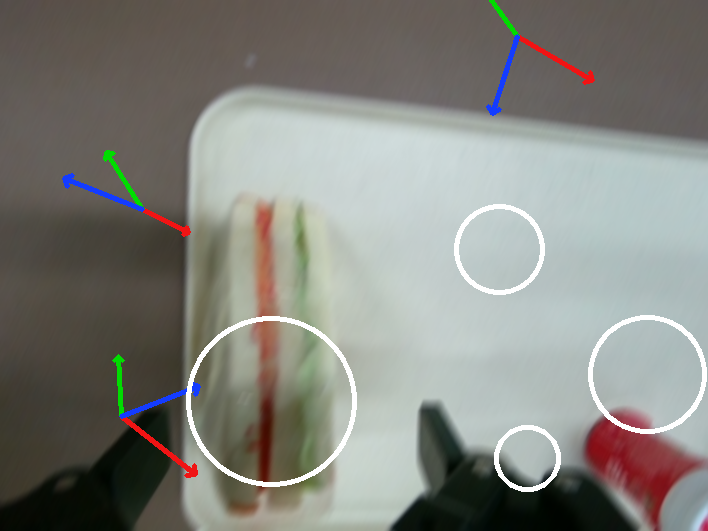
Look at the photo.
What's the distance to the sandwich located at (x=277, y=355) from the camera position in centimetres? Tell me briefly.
Looks like 17.9 centimeters.
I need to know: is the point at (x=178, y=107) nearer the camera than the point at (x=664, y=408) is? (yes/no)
yes
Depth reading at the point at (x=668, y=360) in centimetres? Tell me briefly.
Its depth is about 29.7 centimeters.
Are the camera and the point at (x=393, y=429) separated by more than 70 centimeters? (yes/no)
no
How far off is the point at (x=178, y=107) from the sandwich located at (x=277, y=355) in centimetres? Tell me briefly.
Close to 14.9 centimeters.
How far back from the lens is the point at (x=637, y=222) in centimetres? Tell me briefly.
It's roughly 27.7 centimeters from the lens.
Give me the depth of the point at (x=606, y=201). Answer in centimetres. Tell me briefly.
Estimated at 27.2 centimeters.
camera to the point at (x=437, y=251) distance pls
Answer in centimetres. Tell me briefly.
Depth: 26.2 centimeters.
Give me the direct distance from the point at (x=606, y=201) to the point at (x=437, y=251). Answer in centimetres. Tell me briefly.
Best guess: 11.5 centimeters.
